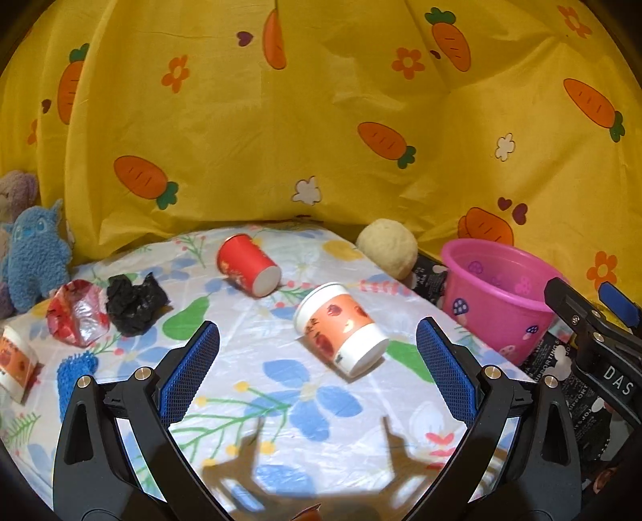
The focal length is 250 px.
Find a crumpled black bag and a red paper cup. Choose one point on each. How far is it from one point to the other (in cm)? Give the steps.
Crumpled black bag: pixel (135, 298), depth ≈ 23.7 cm
Red paper cup: pixel (248, 264), depth ≈ 32.4 cm
Difference in the image plane ≈ 13.7 cm
Depth difference = 32.4 - 23.7 = 8.7 cm
Distance = √(difference in the image plane² + depth difference²) = √(13.7² + 8.7²) = 16.2 cm
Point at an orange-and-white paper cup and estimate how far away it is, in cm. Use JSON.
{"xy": [341, 326], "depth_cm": 21.5}
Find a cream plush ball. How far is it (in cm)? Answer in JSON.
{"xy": [387, 246], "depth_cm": 49.2}
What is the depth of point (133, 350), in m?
0.217
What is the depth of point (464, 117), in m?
0.467
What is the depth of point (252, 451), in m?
0.144
